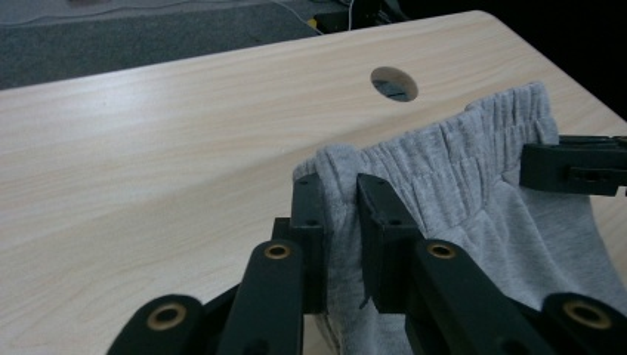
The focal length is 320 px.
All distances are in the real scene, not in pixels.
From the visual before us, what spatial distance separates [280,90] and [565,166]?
20.6cm

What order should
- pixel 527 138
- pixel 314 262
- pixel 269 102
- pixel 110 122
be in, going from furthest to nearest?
pixel 269 102 > pixel 110 122 > pixel 527 138 > pixel 314 262

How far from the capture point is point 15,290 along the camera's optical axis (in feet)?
0.52

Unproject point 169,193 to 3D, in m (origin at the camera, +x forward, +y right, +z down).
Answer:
(0.204, -0.092, 0.010)

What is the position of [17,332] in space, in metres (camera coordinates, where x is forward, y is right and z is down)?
(0.150, -0.139, 0.072)

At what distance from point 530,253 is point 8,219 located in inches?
11.61

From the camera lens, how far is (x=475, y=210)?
179mm

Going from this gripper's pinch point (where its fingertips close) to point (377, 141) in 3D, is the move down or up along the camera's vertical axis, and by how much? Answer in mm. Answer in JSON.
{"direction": "up", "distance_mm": 38}

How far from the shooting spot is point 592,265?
7.85 inches

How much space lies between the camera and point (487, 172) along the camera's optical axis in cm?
17.9

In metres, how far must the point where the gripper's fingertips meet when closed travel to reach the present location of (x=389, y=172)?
0.06

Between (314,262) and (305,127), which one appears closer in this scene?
(314,262)

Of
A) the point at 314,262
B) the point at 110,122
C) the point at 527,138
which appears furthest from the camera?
the point at 110,122

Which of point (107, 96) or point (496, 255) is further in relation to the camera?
point (107, 96)

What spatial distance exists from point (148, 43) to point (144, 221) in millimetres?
1248

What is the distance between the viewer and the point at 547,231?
19.5cm

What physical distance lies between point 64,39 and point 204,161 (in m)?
1.29

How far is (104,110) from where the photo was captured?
226mm

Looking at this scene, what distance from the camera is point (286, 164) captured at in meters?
0.24

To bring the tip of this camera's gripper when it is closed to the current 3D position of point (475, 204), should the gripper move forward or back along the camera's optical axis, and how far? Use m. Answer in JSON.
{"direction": "forward", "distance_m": 0.065}

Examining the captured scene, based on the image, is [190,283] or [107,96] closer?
[190,283]

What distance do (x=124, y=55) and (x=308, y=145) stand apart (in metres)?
1.18

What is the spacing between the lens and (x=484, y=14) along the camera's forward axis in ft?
1.49

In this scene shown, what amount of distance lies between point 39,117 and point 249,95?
143 millimetres

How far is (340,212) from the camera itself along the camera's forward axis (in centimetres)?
11.6

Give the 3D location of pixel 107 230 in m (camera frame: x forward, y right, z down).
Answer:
(0.184, -0.119, 0.030)

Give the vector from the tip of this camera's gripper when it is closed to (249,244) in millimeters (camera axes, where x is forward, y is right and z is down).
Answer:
(84, -49, 34)
